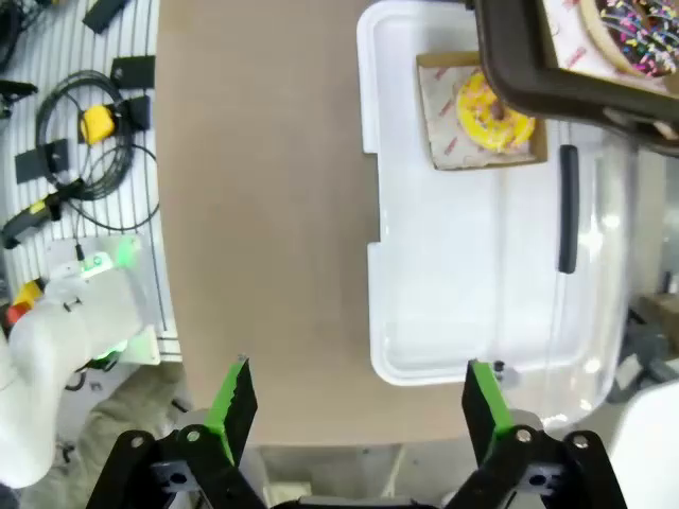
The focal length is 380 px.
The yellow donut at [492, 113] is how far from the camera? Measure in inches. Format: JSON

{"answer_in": 14.9}

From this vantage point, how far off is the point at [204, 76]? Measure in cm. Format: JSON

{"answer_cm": 40.3}

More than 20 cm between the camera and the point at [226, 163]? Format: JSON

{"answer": true}

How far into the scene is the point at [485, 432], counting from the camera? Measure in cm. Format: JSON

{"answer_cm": 10.4}

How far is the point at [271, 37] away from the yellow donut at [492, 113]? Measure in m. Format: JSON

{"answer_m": 0.269}

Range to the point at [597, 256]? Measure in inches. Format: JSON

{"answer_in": 16.9}

